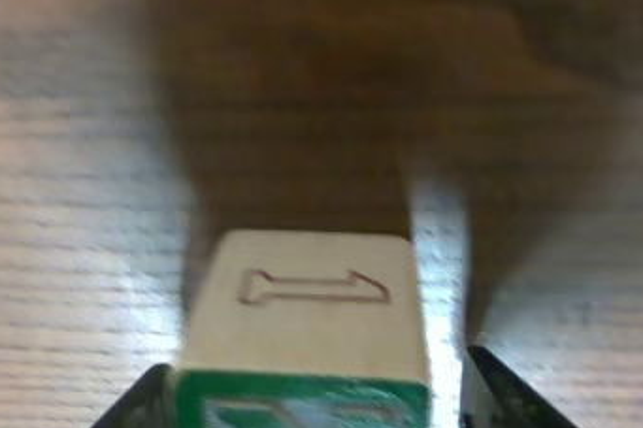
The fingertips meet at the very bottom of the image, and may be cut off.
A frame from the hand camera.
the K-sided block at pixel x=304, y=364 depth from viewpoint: 7.2 cm.
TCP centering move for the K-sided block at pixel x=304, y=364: Right: 0.0 cm / up: 2.2 cm.
